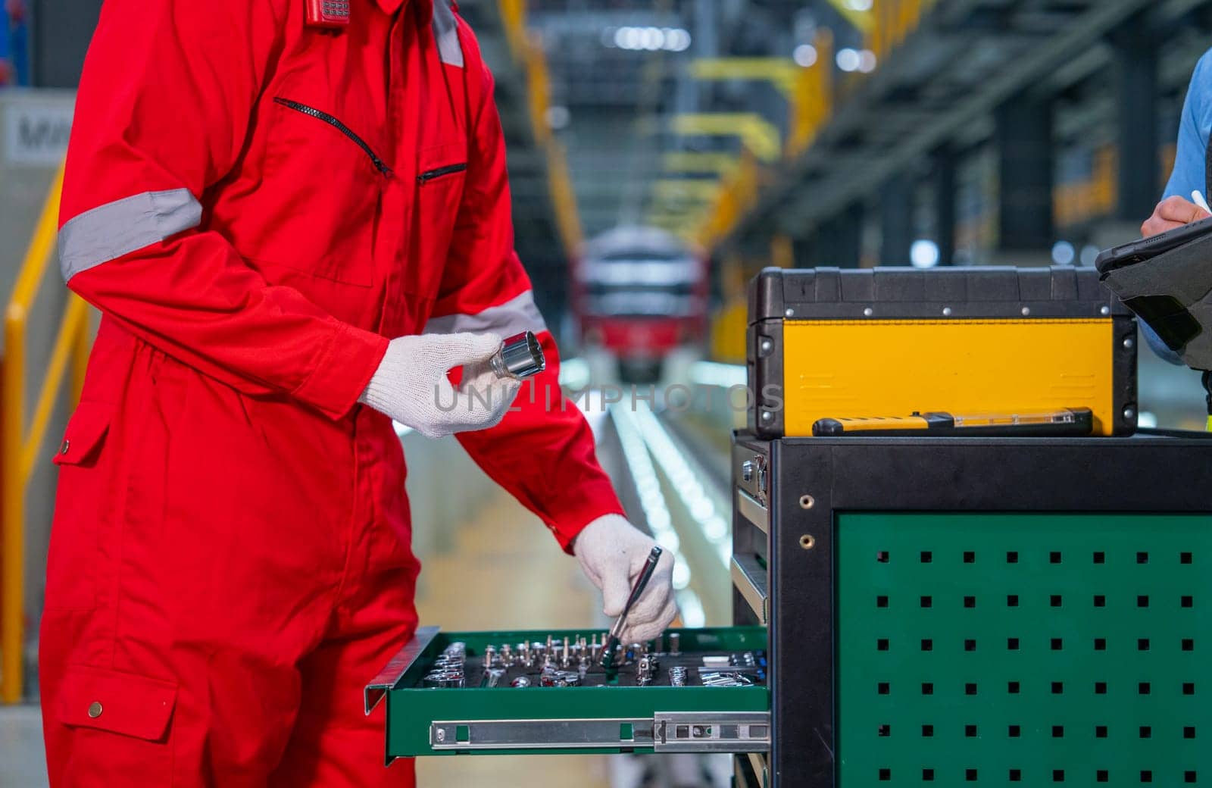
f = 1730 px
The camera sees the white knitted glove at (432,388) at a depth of 5.3 feet.
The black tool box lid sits 5.4 feet from the camera.
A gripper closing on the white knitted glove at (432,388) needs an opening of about 0.3 feet.
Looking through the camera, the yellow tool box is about 5.4 feet away.
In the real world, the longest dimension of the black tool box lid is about 1.1 feet.
